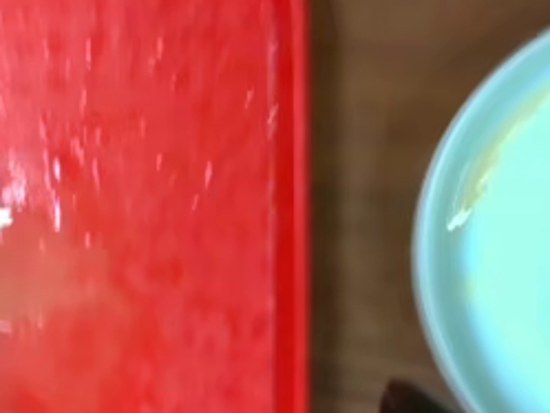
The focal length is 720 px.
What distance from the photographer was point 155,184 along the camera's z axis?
0.984 ft

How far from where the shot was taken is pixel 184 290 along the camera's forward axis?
0.30 m

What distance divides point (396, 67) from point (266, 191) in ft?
0.23

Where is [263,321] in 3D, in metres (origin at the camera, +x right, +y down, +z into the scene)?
(-0.006, 0.045, 0.297)

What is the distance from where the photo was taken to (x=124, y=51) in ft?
0.98

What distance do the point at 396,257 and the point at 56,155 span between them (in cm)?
14.5

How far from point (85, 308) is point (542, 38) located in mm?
202

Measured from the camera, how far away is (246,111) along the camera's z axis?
0.973 feet

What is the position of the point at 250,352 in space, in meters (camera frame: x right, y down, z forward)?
(-0.011, 0.058, 0.298)

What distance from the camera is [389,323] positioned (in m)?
0.29

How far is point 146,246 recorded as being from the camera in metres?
0.30

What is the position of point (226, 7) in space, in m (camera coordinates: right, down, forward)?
(-0.020, -0.083, 0.297)

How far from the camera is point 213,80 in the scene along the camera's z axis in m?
0.30

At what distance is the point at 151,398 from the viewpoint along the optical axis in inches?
11.86

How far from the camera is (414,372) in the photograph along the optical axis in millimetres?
294

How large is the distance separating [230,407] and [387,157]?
0.12 m

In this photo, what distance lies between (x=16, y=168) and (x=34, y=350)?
3.16 inches
